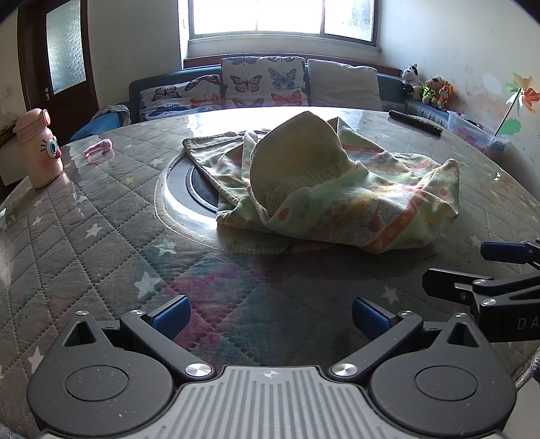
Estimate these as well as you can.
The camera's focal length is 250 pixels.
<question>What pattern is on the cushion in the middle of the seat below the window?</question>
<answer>It has butterflies on a light background.</answer>
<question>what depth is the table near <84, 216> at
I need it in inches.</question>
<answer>9.9 inches</answer>
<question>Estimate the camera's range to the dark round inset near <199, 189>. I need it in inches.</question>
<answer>11.5 inches</answer>
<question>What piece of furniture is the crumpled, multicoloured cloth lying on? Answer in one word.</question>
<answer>Table</answer>
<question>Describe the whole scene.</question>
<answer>A crumpled cloth in pale green, reddish and brown tones lies on a large table with a dark covering, with a pink bottle and a small pink item off to the left. Behind the table are patterned cushions on a blue seat below a window, with some small plush toys to the right. Black gripper parts show along the bottom and right edges.</answer>
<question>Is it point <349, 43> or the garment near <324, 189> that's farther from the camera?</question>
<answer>point <349, 43></answer>
